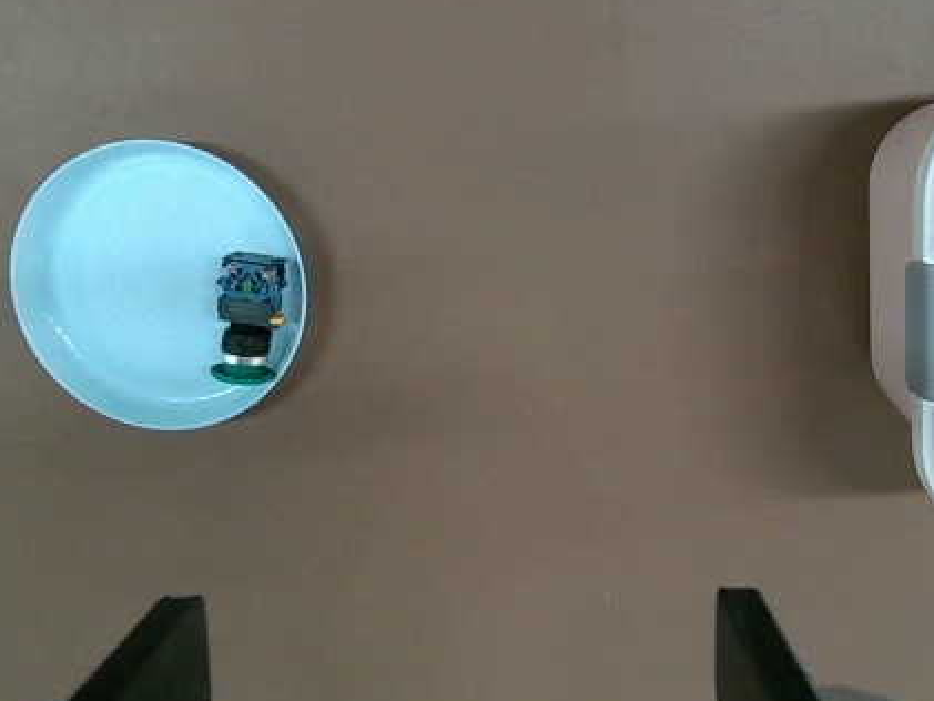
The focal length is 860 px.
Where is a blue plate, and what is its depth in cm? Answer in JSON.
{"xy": [127, 229], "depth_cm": 53.8}
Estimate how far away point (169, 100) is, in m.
0.524
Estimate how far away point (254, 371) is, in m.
0.536
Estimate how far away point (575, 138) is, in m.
0.525
